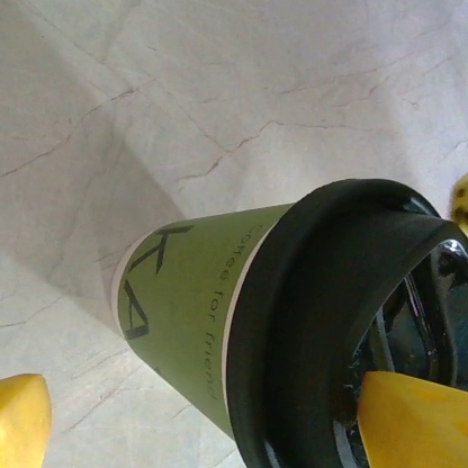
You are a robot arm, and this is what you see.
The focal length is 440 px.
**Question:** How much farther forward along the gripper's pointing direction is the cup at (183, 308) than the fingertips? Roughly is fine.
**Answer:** About 33 millimetres.

